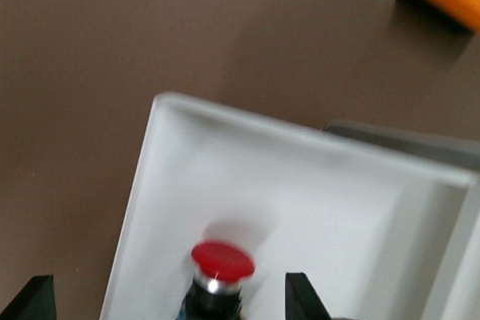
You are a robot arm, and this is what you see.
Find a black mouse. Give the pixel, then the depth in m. Black mouse not found.
